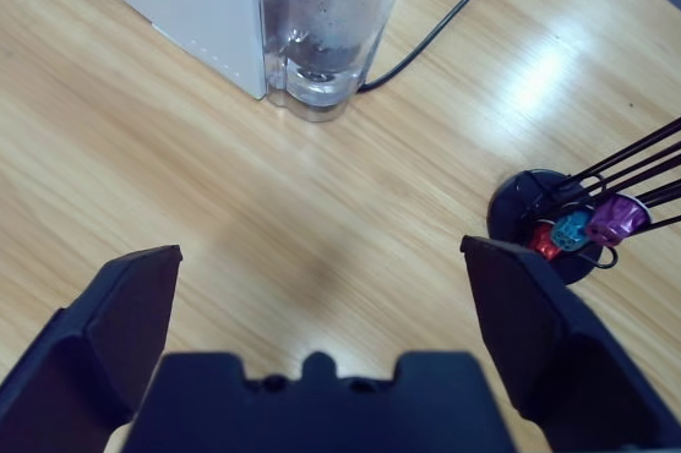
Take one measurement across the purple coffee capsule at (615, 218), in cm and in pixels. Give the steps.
True span: about 2.7 cm
Edge pixels: (604, 202), (627, 236)
Span in the image = sqrt((627 - 604)^2 + (236 - 202)^2) = 41 px
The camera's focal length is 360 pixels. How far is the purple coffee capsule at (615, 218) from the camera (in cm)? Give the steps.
Depth = focal length * true span / span in the image = 360 * 2.7 / 41 = 23.7 cm
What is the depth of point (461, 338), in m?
0.32
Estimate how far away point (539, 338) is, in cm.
7.9
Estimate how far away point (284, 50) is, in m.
0.27
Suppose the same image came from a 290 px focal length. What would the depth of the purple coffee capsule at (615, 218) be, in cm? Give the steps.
Depth = focal length * true span / span in the image = 290 * 2.7 / 41 = 19.1 cm
